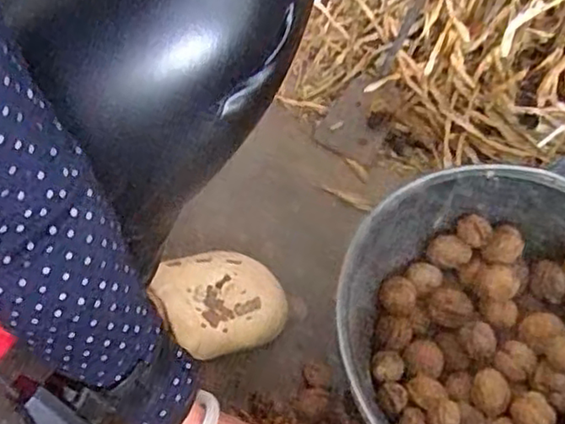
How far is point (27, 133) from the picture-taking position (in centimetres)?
30.6

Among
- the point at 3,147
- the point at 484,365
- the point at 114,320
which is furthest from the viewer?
the point at 484,365

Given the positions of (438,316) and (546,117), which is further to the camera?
(546,117)

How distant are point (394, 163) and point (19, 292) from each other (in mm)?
571

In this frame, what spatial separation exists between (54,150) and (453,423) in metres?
0.431

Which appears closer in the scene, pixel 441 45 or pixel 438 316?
pixel 438 316

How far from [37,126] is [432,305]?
46.3cm

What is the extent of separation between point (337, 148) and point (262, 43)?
0.440 meters

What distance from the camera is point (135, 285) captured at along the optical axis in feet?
1.348

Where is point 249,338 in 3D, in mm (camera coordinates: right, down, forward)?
(-35, 127, 660)

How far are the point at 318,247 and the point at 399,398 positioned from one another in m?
0.192

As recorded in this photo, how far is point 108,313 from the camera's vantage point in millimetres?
391

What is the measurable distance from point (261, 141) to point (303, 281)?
0.668 feet

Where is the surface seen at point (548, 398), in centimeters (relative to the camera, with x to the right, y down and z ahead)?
(23.5, 16.4, 59.6)

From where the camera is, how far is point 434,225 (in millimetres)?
665

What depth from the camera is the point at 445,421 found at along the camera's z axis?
58.8 centimetres

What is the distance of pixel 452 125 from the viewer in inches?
32.09

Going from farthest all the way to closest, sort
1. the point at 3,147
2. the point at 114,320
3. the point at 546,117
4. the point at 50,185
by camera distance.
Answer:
the point at 546,117
the point at 114,320
the point at 50,185
the point at 3,147

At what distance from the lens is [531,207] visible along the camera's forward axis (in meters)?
0.644

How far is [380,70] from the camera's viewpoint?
869 mm

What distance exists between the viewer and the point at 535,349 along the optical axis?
635mm

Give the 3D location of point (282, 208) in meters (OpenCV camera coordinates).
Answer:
(-0.001, -0.005, 0.780)

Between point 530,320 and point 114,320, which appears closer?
point 114,320
